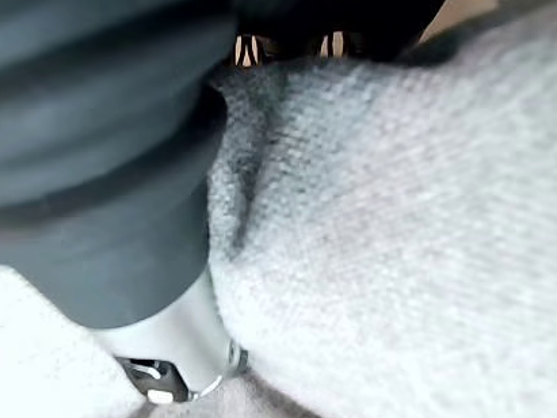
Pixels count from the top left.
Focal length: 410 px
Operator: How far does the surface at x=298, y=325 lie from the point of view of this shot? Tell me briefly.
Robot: The estimated depth of the surface at x=298, y=325 from the camera is 2.7 in.
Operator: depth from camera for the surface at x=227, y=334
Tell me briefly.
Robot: The camera sees the surface at x=227, y=334 at a depth of 3.2 in.
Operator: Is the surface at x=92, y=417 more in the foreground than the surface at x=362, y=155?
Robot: no
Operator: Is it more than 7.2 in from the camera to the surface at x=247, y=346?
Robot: no
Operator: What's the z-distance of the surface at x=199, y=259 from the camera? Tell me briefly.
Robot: The estimated depth of the surface at x=199, y=259 from the camera is 2.6 in.
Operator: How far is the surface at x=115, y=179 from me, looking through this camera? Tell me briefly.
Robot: The estimated depth of the surface at x=115, y=179 from the camera is 1.9 in.
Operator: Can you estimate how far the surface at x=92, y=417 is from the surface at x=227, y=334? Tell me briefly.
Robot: Going straight from the surface at x=227, y=334 to the surface at x=92, y=417 covers 1.9 in.
